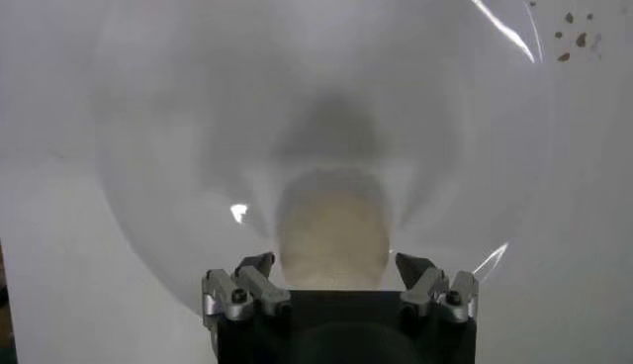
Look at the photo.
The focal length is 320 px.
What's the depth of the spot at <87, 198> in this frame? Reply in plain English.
Seen from the camera, the spot at <87, 198> lies at a depth of 0.236 meters.

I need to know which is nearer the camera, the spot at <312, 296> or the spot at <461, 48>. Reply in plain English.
Measured from the camera, the closer of the spot at <312, 296> and the spot at <461, 48> is the spot at <312, 296>.

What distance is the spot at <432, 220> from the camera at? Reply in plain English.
The distance from the camera to the spot at <432, 220> is 0.263 meters.

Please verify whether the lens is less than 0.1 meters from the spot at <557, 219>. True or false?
False

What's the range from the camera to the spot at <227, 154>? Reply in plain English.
Relative to the camera, the spot at <227, 154> sits at a depth of 0.238 meters.

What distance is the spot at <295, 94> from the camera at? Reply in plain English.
Along the camera's viewing axis, the spot at <295, 94> is 0.237 meters out.

